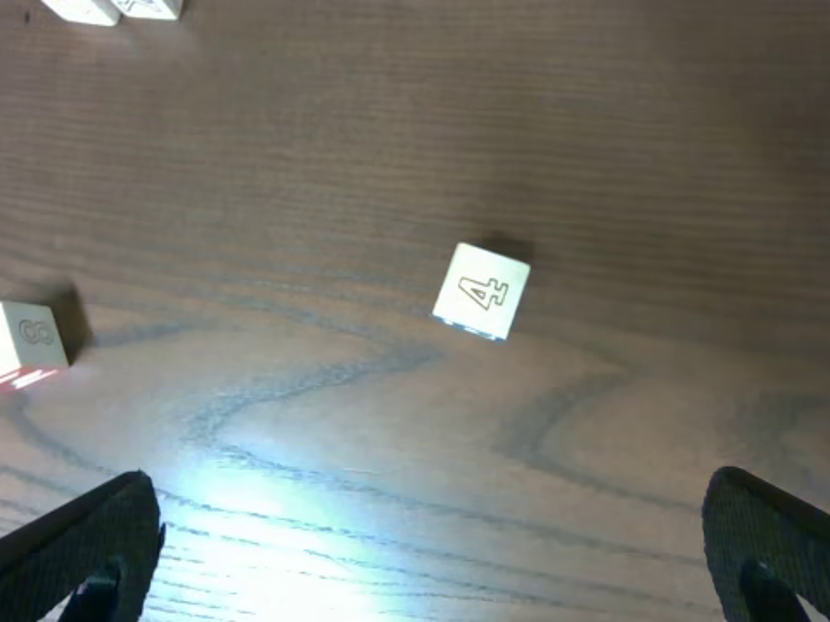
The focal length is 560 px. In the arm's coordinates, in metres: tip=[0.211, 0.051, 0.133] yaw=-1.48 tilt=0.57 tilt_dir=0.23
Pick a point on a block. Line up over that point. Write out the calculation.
Block: at (2, 344)
Spot straight below the gripper: (453, 437)
Offset right in the picture ~ -0.184 m
Offset up in the picture ~ 0.037 m
Picture right, in the arm's axes = (cos(yaw), sin(yaw)) = (cos(-1.48), sin(-1.48)) = (0.091, -0.996)
Picture up, in the arm's axes = (-sin(yaw), cos(yaw)) = (0.996, 0.091)
Move = offset right * picture right + offset up * picture up = -0.184 * (0.091, -0.996) + 0.037 * (0.996, 0.091) = (0.020, 0.187) m
New position = tip + move = (0.211, 0.051) + (0.020, 0.187) = (0.231, 0.238) m
Distance to move = sqrt(0.020**2 + 0.187**2) = 0.188 m
Already lined up (within 0.02 m)? 0.188 >= 0.02, so no
